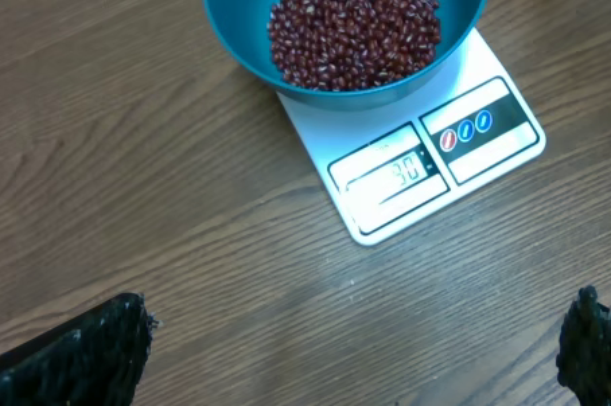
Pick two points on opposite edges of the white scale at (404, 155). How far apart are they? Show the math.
Physical span ≈ 15.1 cm
Edge pixels: (319, 174), (507, 76)
Apparent span = √((507 - 319)² + (174 - 76)²) = 212 px
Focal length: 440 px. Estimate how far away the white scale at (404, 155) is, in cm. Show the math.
Depth = focal length · physical span / apparent span = 440 · 15.1 / 212 = 31.3 cm
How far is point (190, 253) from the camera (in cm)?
31.3
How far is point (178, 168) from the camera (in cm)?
33.3
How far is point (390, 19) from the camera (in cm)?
30.0
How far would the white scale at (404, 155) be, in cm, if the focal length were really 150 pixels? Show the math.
Depth = focal length · physical span / apparent span = 150 · 15.1 / 212 = 10.7 cm
